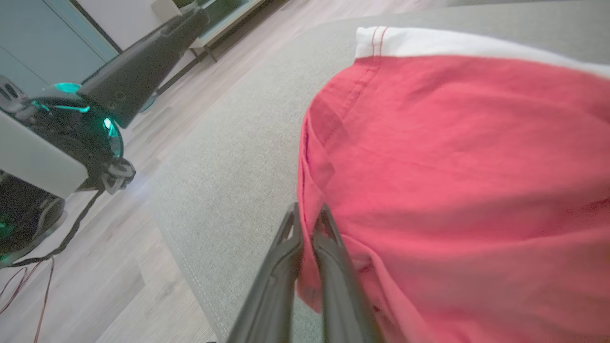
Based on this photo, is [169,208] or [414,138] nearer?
[414,138]

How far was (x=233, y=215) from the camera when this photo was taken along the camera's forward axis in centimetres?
25.7

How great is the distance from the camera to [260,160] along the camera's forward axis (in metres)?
0.28

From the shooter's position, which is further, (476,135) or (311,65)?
(311,65)

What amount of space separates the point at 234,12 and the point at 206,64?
0.51m

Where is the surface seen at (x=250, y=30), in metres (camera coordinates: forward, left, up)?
(2.190, 0.516, 1.520)

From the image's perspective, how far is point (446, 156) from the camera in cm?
10.8

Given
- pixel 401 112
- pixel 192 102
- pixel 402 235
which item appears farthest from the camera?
pixel 192 102

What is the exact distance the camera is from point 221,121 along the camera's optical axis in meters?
0.40

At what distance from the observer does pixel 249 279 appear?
209mm

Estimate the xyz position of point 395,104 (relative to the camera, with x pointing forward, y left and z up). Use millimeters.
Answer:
(129, -50, 48)

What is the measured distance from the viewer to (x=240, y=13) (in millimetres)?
1899

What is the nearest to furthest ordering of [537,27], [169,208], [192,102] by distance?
[537,27]
[169,208]
[192,102]

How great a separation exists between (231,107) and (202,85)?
168.6cm

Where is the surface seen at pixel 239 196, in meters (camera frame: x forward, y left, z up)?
(0.267, 0.075, -0.007)

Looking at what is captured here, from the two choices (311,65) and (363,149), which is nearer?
(363,149)

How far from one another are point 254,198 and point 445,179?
0.19m

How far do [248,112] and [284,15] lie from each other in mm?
2158

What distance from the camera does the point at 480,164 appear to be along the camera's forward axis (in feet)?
0.35

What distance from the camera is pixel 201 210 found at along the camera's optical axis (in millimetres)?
290

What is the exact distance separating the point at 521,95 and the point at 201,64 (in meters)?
2.62

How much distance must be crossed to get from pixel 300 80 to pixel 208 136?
7.06 inches

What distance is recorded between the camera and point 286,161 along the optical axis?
254 millimetres
